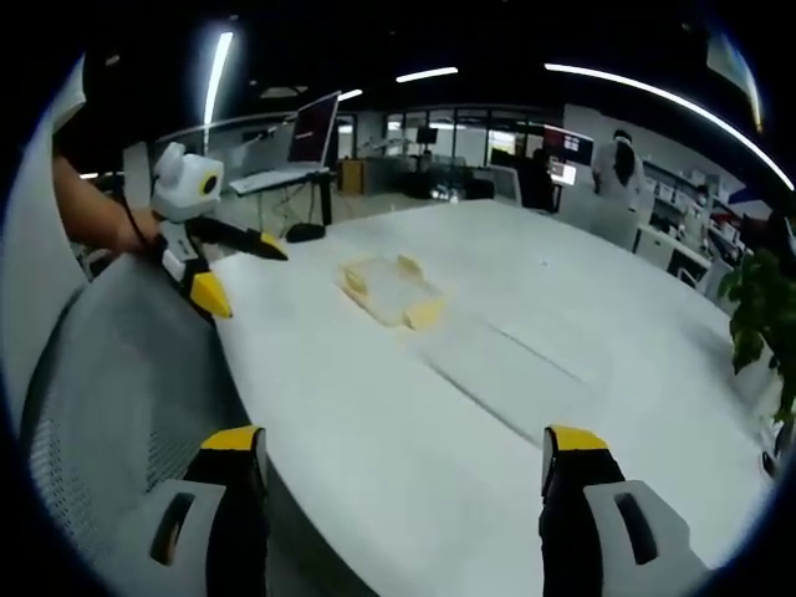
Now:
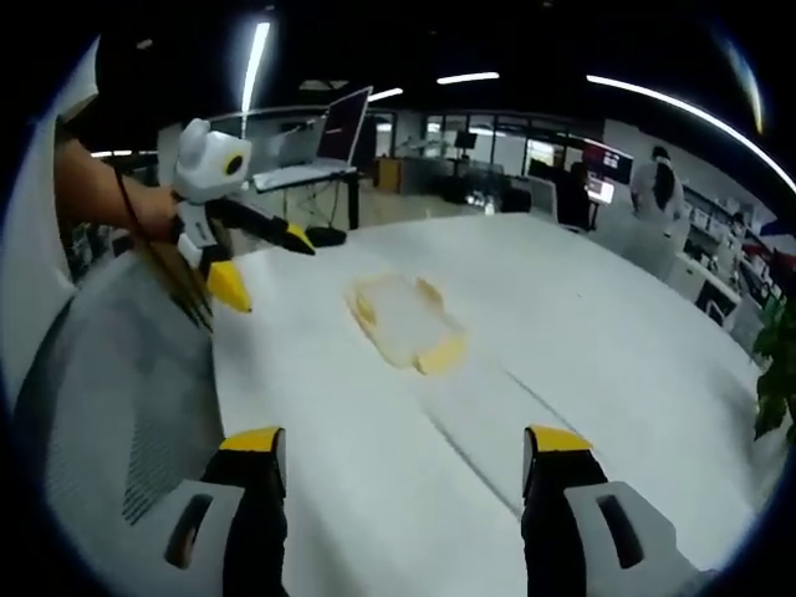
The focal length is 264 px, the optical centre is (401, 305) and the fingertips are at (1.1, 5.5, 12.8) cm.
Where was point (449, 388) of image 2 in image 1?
[439, 338]
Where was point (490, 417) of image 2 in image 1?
[481, 358]
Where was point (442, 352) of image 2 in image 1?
[428, 311]
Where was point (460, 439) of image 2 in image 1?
[457, 377]
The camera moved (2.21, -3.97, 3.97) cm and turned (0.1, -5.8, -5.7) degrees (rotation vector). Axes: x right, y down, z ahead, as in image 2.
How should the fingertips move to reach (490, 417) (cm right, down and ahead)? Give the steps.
Same point in image 1: (481, 358)
Lens distortion: too large to triangulate
Estimated depth ≈ 22.5 cm
Right of the camera ≈ 8.5 cm
Down from the camera ≈ 10.7 cm
Offset = (right, down, depth) - fingertips = (8.5, 10.7, 22.5) - (1.1, 5.5, 12.8) = (7.4, 5.2, 9.7) cm
Would closing now pinch that exact spot? no
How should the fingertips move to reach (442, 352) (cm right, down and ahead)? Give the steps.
Same point in image 1: (428, 311)
Lens distortion: small
Corrected for the turn = (428, 311) rotated by (-0.1, 5.8, 5.7) degrees = (455, 316)
Parallax in y = 316 - 352 = -36 px
Pixels from centre = 316 - 305 = 11 px
Depth = (focal length * move down - pixels from centre * move ahead) / parallax = (264 * (-3.97) - 11 * 3.97) / (-36) = (-1048.08 - 43.67) / (-36) = -1091.75 / (-36) = 30.3 cm
Right of the camera = (x - centre x) * depth / focal length = (442 - 401) * 30.3 / 264 = 4.7 cm
Down from the camera = (y - centre y) * depth / focal length = (352 - 305) * 30.3 / 264 = 5.4 cm
Offset = (right, down, depth) - fingertips = (4.7, 5.4, 30.3) - (1.1, 5.5, 12.8) = (3.6, -0.1, 17.5) cm
Would closing now pinch that exact spot? no
